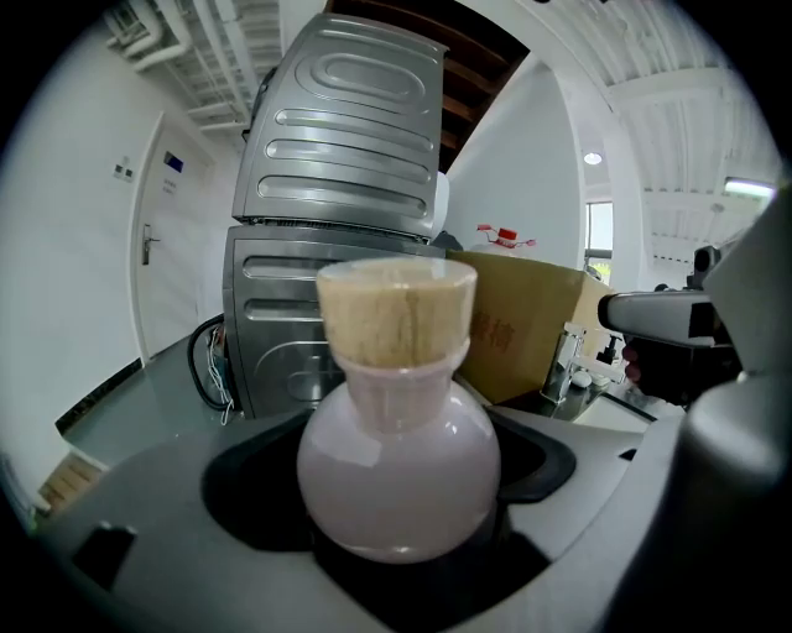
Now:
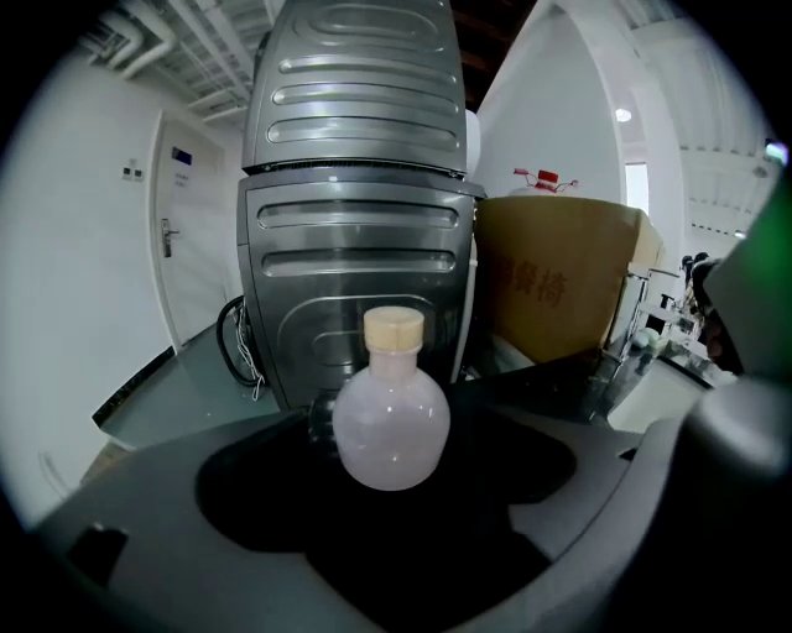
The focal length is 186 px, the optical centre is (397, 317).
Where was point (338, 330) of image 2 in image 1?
[310, 370]
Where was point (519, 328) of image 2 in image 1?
[473, 368]
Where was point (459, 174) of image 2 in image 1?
[424, 239]
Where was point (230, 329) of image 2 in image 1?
[201, 349]
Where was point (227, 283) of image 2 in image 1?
[200, 299]
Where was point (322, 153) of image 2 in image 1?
[305, 214]
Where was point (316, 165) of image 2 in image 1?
[299, 224]
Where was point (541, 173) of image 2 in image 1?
[501, 231]
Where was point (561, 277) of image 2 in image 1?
[509, 328]
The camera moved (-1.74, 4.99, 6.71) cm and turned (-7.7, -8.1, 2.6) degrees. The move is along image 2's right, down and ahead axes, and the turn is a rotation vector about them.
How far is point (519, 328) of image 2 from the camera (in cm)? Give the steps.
In image 1: (473, 368)
Lens distortion: too large to triangulate
Estimated depth ~ 50.9 cm
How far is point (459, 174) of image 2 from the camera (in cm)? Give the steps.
In image 1: (424, 239)
Lens distortion: too large to triangulate
Estimated depth ~ 34.3 cm
